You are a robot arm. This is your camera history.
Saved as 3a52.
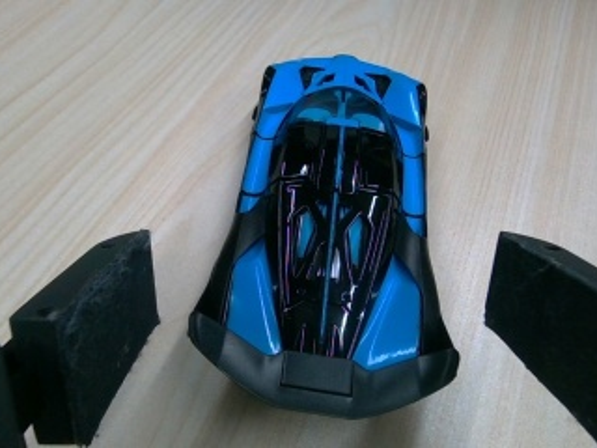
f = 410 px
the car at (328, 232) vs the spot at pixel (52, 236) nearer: The car at (328, 232).
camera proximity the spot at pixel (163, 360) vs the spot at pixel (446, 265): The spot at pixel (163, 360).
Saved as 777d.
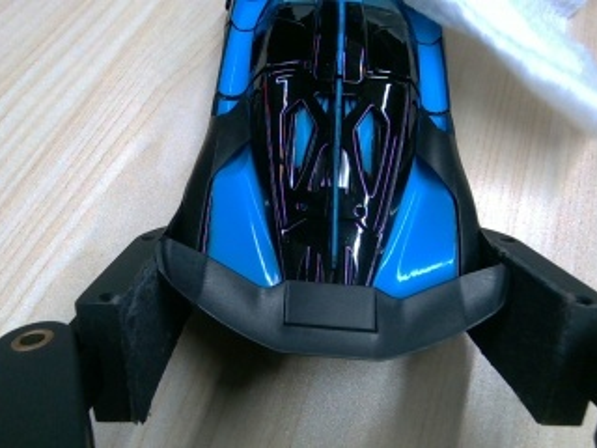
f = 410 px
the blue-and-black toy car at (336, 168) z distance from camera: 7.9 centimetres.
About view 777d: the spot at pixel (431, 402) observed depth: 10.0 centimetres.
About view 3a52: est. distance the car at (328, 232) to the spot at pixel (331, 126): 4.0 centimetres.
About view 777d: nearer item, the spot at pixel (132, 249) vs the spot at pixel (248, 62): The spot at pixel (132, 249).
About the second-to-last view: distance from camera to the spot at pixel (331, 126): 13.6 centimetres.
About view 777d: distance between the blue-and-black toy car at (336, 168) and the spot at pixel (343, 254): 1.7 centimetres.
